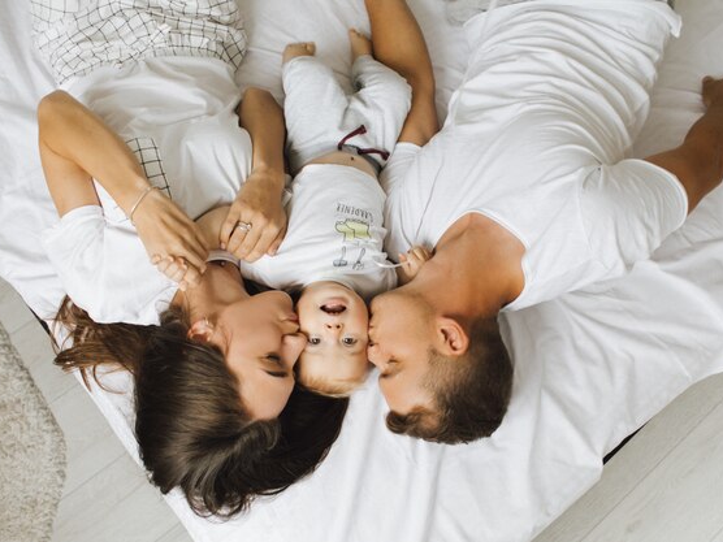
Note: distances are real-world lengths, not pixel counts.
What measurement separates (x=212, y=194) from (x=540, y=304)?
0.63m

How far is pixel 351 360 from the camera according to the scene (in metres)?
1.03

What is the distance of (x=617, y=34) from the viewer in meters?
1.23

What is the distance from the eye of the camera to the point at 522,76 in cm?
121

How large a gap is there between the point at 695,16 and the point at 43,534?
1.82 metres

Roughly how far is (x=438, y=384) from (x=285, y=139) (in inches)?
23.4

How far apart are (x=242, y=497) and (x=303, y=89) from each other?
28.9 inches

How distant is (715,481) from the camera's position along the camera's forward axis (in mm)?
1409

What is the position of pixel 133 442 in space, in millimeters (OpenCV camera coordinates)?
(-403, 303, 1158)

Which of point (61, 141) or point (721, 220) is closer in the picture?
point (61, 141)

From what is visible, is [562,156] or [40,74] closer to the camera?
[562,156]

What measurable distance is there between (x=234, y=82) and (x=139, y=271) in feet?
1.70

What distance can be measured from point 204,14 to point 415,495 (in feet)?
3.26

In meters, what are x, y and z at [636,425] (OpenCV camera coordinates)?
(0.48, 0.27, 1.14)

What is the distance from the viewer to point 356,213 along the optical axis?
3.67 ft

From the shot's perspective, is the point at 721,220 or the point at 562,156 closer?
the point at 562,156

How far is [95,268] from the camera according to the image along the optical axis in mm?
1020

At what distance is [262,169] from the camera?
1124 mm

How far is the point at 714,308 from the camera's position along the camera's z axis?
1.16 meters

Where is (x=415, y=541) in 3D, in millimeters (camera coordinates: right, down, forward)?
(85, 428, 1033)

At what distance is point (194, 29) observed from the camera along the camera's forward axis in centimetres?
129
